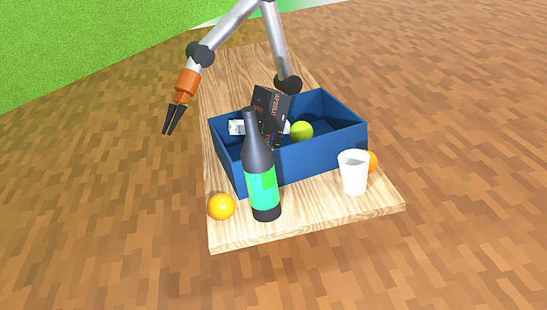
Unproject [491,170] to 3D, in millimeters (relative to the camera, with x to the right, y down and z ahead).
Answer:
(1129, 78, 2188)

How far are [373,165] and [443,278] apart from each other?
79.1 centimetres

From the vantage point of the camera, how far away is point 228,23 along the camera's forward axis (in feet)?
4.37

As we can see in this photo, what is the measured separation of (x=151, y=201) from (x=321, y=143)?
147.6cm

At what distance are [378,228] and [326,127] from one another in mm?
732

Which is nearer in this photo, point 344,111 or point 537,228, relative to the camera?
point 344,111

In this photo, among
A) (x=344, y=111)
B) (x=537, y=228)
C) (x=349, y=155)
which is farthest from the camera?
(x=537, y=228)

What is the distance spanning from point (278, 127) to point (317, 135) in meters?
0.25

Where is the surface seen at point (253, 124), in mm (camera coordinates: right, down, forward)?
(-44, -67, 950)

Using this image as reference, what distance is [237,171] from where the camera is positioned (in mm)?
1115

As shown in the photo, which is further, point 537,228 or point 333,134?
point 537,228

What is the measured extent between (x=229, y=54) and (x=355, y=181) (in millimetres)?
1375

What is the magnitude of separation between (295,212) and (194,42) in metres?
0.68

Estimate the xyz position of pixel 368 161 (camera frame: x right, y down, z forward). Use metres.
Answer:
(0.238, 0.015, 1.060)

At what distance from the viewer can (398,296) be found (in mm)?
1621

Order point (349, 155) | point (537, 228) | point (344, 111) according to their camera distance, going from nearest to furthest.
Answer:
1. point (349, 155)
2. point (344, 111)
3. point (537, 228)

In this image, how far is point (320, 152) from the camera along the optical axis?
3.867 feet

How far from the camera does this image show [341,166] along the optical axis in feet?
3.52

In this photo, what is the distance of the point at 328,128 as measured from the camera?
4.677 ft

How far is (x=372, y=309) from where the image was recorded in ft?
5.20

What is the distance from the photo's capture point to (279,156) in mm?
1139

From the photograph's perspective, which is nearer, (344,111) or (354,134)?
(354,134)

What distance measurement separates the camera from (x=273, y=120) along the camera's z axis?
46.24 inches
